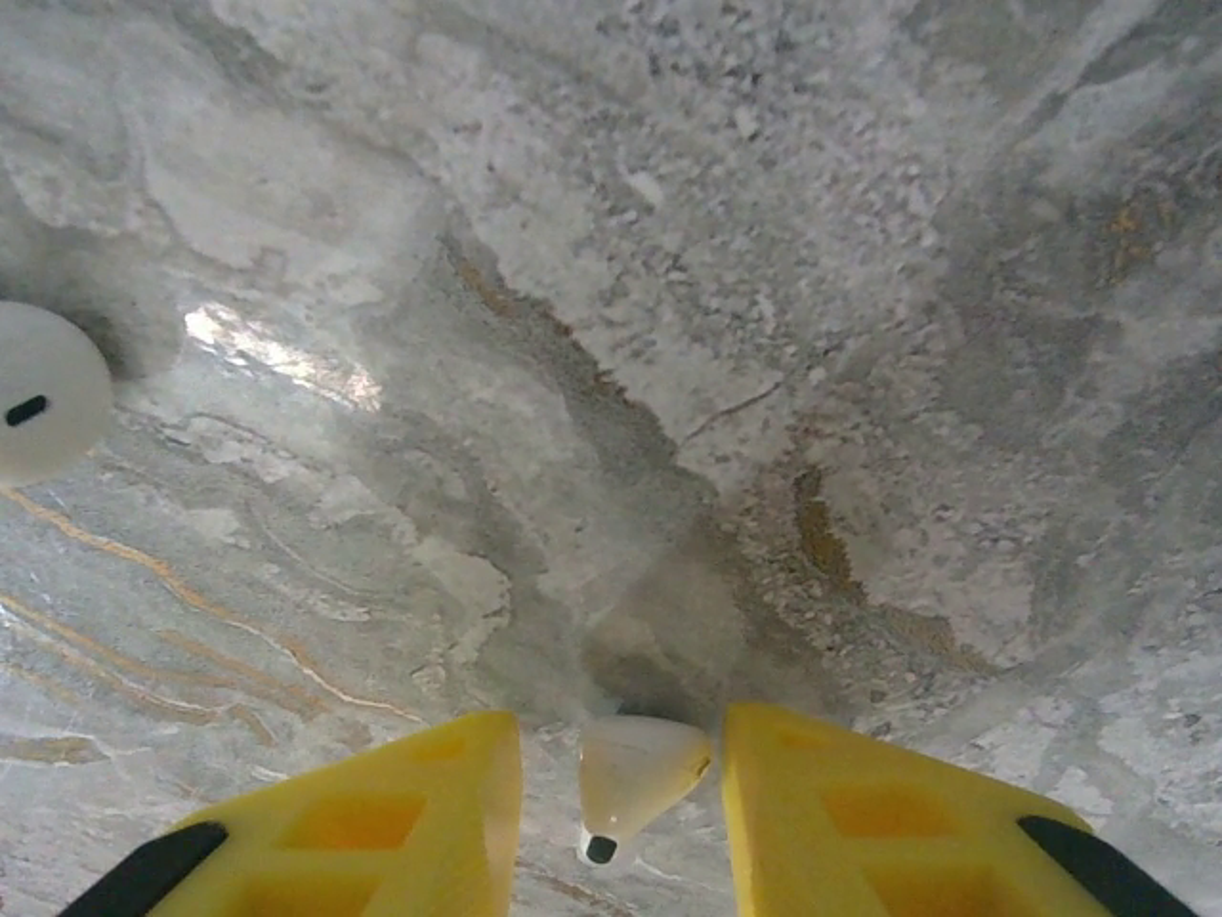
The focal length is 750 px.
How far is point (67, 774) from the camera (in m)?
0.11
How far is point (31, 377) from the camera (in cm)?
6.3
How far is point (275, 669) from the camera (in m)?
0.09
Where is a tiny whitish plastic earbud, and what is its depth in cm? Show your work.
Position in the image: (642, 763)
Edge pixels: (581, 790), (690, 790)
Size in the image = 690 - 581 = 109 px
Real size: about 1.4 cm
Distance from the camera = focal length * real size / size in the image = 750 * 1.4 / 109 = 9.6 cm
